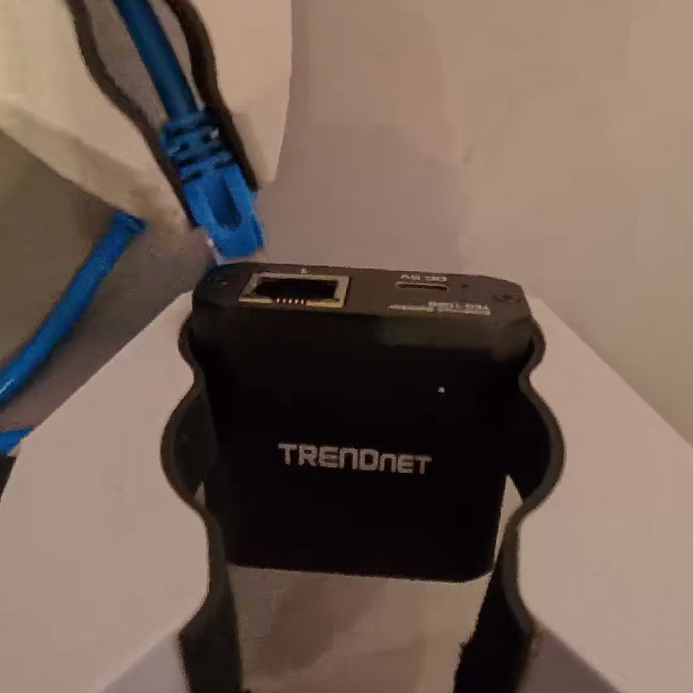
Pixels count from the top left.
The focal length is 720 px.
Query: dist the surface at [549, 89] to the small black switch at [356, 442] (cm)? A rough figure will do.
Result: Just about 15 centimetres.
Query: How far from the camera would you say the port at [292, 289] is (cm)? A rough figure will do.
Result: Estimated at 12 centimetres.
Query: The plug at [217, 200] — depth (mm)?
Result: Somewhere near 141 millimetres.
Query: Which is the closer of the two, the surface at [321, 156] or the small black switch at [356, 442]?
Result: That's the small black switch at [356, 442].
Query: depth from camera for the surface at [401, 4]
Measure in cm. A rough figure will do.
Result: The camera is 22 centimetres from the surface at [401, 4].
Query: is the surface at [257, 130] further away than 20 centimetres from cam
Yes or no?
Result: No.
